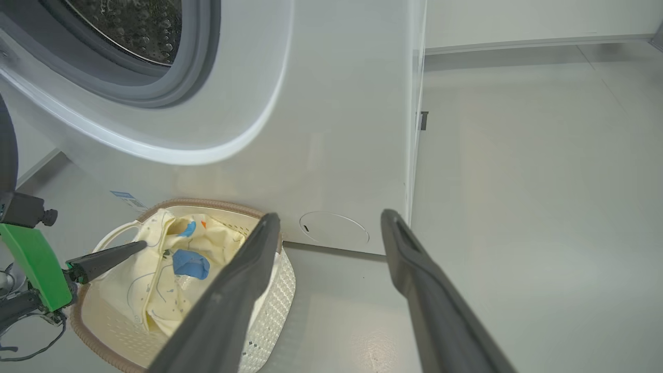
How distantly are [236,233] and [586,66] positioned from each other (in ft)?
3.15

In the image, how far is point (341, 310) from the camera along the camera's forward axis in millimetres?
394

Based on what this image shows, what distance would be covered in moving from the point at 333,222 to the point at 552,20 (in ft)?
2.48

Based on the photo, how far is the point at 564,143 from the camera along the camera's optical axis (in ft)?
1.68

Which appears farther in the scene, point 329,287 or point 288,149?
point 329,287

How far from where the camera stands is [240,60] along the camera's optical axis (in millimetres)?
229

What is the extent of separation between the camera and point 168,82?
0.27 meters

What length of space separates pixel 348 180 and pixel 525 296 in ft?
1.02

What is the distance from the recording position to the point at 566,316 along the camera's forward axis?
326 millimetres

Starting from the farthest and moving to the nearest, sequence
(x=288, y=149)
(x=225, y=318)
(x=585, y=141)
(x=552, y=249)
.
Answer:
1. (x=585, y=141)
2. (x=552, y=249)
3. (x=288, y=149)
4. (x=225, y=318)

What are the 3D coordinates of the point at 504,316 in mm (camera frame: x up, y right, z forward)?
(-180, 237, 342)

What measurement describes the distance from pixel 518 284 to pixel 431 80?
596 mm

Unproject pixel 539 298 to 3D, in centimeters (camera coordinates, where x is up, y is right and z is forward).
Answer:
(-15.9, 29.1, 34.7)

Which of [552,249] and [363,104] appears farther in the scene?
[552,249]

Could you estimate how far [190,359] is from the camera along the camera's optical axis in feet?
0.17

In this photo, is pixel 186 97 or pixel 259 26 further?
pixel 186 97

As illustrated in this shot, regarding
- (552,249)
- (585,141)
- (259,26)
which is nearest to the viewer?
(259,26)

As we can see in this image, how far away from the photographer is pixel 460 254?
413mm

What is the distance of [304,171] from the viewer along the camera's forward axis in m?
0.29

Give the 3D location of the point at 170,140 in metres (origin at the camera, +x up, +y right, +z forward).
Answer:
(0.062, -0.221, 0.349)

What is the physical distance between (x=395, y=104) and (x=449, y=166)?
0.39 m

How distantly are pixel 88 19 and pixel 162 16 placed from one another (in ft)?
0.34

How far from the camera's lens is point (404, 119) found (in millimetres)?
208
